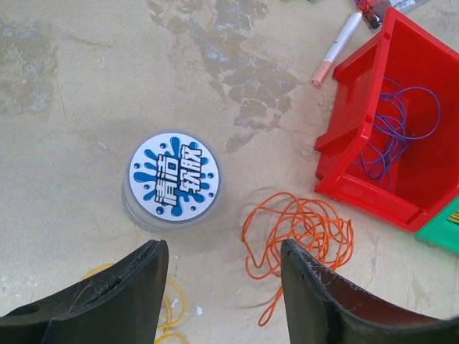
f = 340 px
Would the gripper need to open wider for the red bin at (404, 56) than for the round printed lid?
Yes
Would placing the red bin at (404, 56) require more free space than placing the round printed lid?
Yes
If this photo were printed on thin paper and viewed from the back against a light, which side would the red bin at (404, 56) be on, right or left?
Left
